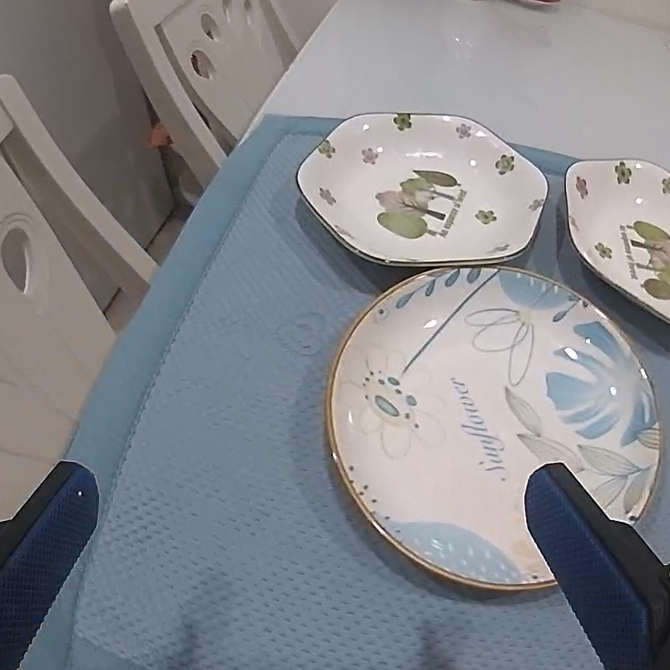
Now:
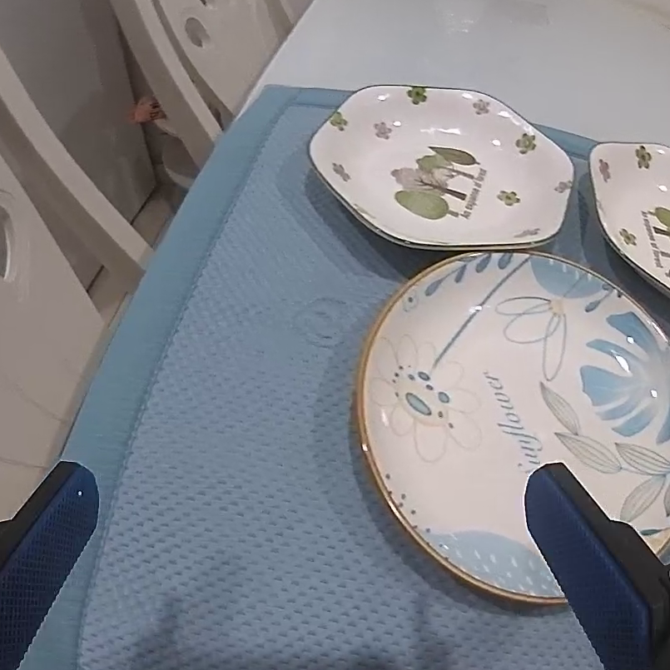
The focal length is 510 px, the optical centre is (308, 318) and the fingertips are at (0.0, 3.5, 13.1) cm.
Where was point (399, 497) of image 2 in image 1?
[360, 487]
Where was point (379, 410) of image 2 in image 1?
[347, 410]
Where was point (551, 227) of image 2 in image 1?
[520, 243]
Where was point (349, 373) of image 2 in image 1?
[325, 378]
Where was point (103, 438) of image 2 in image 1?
[104, 437]
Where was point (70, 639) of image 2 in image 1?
[68, 612]
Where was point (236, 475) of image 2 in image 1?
[220, 467]
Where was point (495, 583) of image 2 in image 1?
[449, 569]
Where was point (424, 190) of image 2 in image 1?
[405, 211]
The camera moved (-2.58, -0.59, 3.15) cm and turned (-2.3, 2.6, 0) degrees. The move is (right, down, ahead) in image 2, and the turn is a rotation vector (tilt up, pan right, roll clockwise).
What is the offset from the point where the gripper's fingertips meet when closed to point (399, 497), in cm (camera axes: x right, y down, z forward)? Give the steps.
Same point in image 1: (360, 487)
Lens distortion: small
Without the rotation = (360, 487) rotated by (2.3, -2.6, 0) degrees = (336, 464)
Disparity in x = 336 − 399 = -63 px
Pixels from centre = 336 − 308 = 28 px
Depth = (focal length × move right − pixels from centre × move ahead) ÷ disparity = (510 × (-2.58) − 28 × 3.15) ÷ (-63) = (-1315.8 − 88.2) ÷ (-63) = -1404 ÷ (-63) = 22.3 cm
Right of the camera ≈ 4.2 cm
Down from the camera ≈ 8.3 cm
From the fingertips = (right, down, depth) − fingertips = (4.2, 8.3, 22.3) − (0.0, 3.5, 13.1) = (4.2, 4.8, 9.2) cm
Between the fingers? no
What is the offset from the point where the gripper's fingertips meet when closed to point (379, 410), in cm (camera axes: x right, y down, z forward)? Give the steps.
Same point in image 1: (347, 410)
Lens distortion: small
Without the rotation = (347, 410) rotated by (2.3, -2.6, 0) degrees = (324, 389)
Disparity in x = 324 − 379 = -55 px
Pixels from centre = 324 − 308 = 16 px
Depth = (focal length × move right − pixels from centre × move ahead) ÷ disparity = (510 × (-2.58) − 16 × 3.15) ÷ (-55) = (-1315.8 − 50.4) ÷ (-55) = -1366.2 ÷ (-55) = 24.8 cm
Right of the camera = (x − centre x) × depth ÷ focal length = (379 − 308) × 24.8 ÷ 510 = 3.5 cm
Down from the camera = (y − centre y) × depth ÷ focal length = (410 − 318) × 24.8 ÷ 510 = 4.5 cm
From the fingertips = (right, down, depth) − fingertips = (3.5, 4.5, 24.8) − (0.0, 3.5, 13.1) = (3.5, 1.0, 11.7) cm
Between the fingers? no
